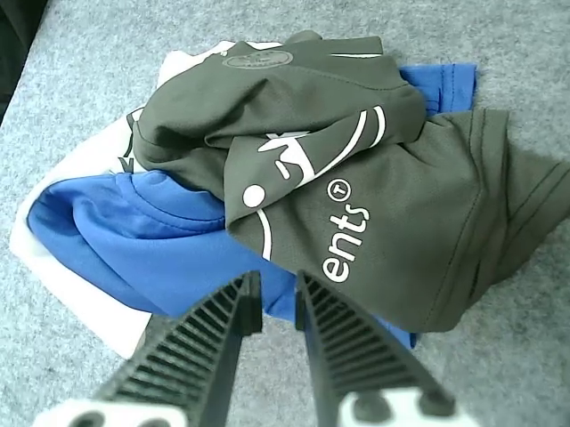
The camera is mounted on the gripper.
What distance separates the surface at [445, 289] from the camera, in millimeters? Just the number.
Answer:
201
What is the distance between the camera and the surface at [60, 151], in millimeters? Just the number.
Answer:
359
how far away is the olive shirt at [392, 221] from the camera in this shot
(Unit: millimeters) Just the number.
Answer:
205
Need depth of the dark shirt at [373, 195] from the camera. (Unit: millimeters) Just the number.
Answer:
209
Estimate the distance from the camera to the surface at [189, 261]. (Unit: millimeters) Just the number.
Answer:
203
